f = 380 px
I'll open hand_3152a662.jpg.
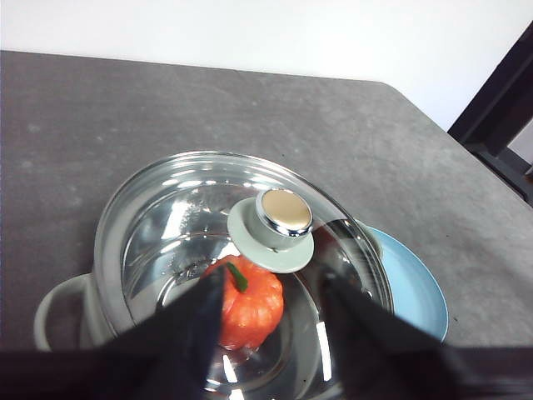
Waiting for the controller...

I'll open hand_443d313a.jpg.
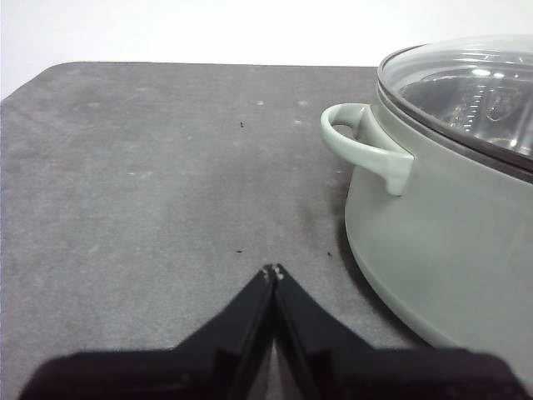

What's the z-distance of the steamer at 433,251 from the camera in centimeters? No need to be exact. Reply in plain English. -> The steamer at 433,251 lies at roughly 20 cm from the camera.
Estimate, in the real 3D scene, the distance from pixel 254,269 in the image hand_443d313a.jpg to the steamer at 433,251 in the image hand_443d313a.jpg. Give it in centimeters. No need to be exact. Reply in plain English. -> A straight line from pixel 254,269 in the image hand_443d313a.jpg to the steamer at 433,251 in the image hand_443d313a.jpg would be 14 cm long.
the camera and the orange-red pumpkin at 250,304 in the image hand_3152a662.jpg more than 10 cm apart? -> yep
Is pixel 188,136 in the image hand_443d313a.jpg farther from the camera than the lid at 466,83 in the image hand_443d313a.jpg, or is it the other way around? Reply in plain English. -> Checking pixel 188,136 in the image hand_443d313a.jpg against the lid at 466,83 in the image hand_443d313a.jpg, the farther from the camera turns out to be pixel 188,136 in the image hand_443d313a.jpg.
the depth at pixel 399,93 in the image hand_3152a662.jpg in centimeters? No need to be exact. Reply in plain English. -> The estimated depth of pixel 399,93 in the image hand_3152a662.jpg from the camera is 112 cm.
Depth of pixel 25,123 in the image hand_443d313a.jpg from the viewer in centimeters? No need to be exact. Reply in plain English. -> In camera coordinates, pixel 25,123 in the image hand_443d313a.jpg has a depth of 49 cm.
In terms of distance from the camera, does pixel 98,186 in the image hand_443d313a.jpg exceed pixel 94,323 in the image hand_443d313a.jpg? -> yep
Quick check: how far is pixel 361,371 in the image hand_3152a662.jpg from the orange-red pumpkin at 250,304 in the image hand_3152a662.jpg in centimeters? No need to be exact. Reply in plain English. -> A string stretched from pixel 361,371 in the image hand_3152a662.jpg to the orange-red pumpkin at 250,304 in the image hand_3152a662.jpg would measure 23 cm.
